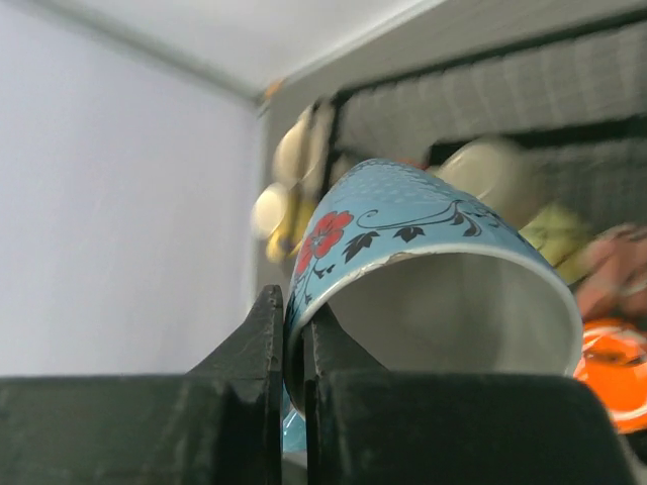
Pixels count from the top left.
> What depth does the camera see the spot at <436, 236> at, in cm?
The depth is 10.4 cm.
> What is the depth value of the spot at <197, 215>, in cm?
About 89.4 cm from the camera.
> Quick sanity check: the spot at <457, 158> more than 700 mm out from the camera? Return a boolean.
false
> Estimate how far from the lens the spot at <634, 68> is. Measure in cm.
Estimated at 47.7 cm.
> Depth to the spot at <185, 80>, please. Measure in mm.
I'd say 894 mm.
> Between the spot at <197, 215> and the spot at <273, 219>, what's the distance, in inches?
About 10.1 in.
